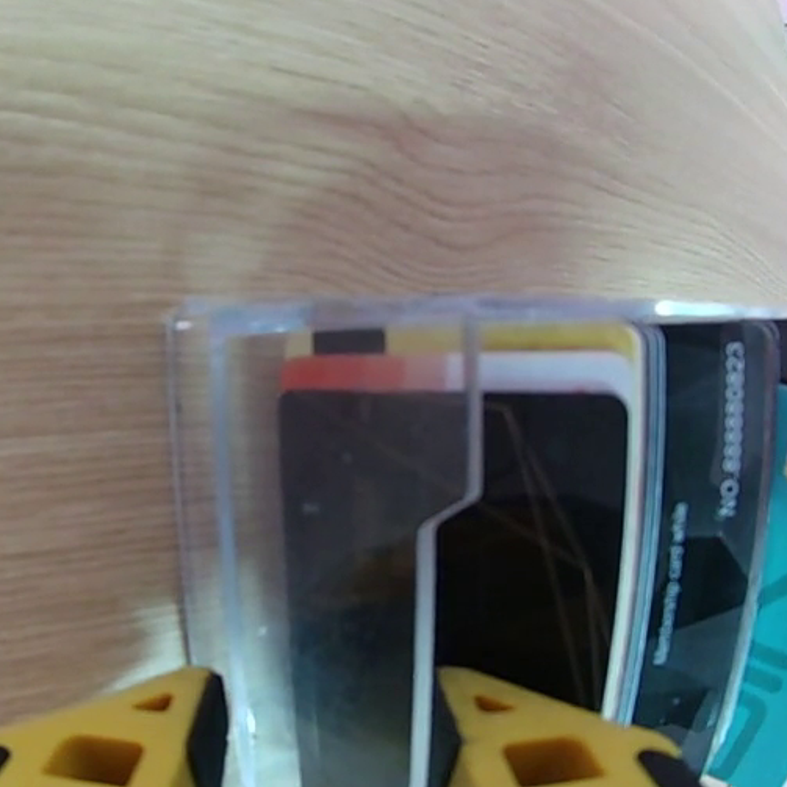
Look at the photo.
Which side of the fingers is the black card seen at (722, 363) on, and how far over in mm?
60 mm right, more or less.
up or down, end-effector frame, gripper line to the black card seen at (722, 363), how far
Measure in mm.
Jog 46 mm up.
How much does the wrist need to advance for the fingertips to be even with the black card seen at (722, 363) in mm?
The black card seen at (722, 363) is 18 mm ahead.
